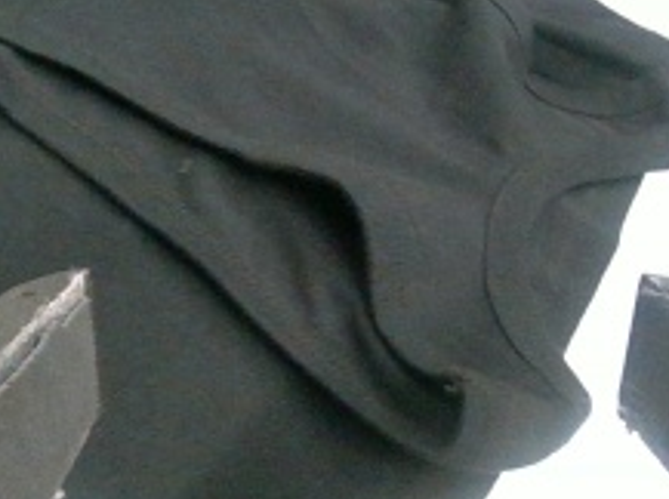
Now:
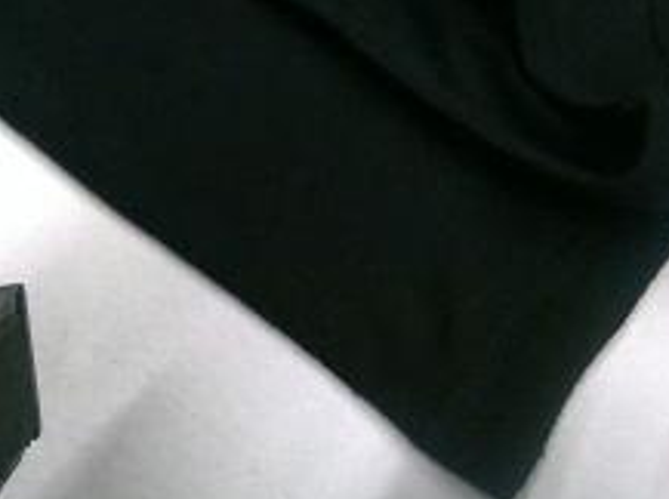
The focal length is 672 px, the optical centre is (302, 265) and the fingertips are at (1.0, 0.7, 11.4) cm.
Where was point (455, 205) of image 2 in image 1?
[306, 452]
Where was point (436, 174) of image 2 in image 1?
[292, 420]
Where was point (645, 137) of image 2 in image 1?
[463, 420]
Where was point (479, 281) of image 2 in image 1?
out of view
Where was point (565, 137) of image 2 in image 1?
[404, 392]
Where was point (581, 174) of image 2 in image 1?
[412, 437]
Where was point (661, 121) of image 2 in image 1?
[474, 409]
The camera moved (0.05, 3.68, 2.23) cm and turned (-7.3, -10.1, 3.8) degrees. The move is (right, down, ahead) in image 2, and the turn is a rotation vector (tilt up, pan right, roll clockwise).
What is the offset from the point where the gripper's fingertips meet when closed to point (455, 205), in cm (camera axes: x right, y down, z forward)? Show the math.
Same point in image 1: (306, 452)
Lens distortion: small
Without the rotation = (306, 452) rotated by (7.3, 10.1, -3.8) degrees = (434, 360)
Disparity in y = 360 - 205 = 155 px
Pixels from centre = 360 - 265 = 95 px
Depth = (focal length * move down - pixels from centre * move ahead) / disparity = (672 * 3.68 - 95 * 2.23) / 155 = (2472.96 - 211.85) / 155 = 2261.11 / 155 = 14.6 cm
Right of the camera = (x - centre x) * depth / focal length = (455 - 302) * 14.6 / 672 = 3.3 cm
Down from the camera = (y - centre y) * depth / focal length = (205 - 265) * 14.6 / 672 = -1.3 cm
From the fingertips = (right, down, depth) - fingertips = (3.3, -1.3, 14.6) - (1.0, 0.7, 11.4) = (2.3, -2.0, 3.2) cm
Between the fingers? no
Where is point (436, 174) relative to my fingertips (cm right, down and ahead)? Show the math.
Same point in image 1: (292, 420)
Lens distortion: small
Without the rotation = (292, 420) rotated by (7.3, 10.1, -3.8) degrees = (418, 330)
Disparity in y = 330 - 174 = 156 px
Pixels from centre = 330 - 265 = 65 px
Depth = (focal length * move down - pixels from centre * move ahead) / disparity = (672 * 3.68 - 65 * 2.23) / 156 = (2472.96 - 144.95) / 156 = 2328.01 / 156 = 14.9 cm
Right of the camera = (x - centre x) * depth / focal length = (436 - 302) * 14.9 / 672 = 3.0 cm
Down from the camera = (y - centre y) * depth / focal length = (174 - 265) * 14.9 / 672 = -2.0 cm
From the fingertips = (right, down, depth) - fingertips = (3.0, -2.0, 14.9) - (1.0, 0.7, 11.4) = (2.0, -2.7, 3.5) cm
Between the fingers? no
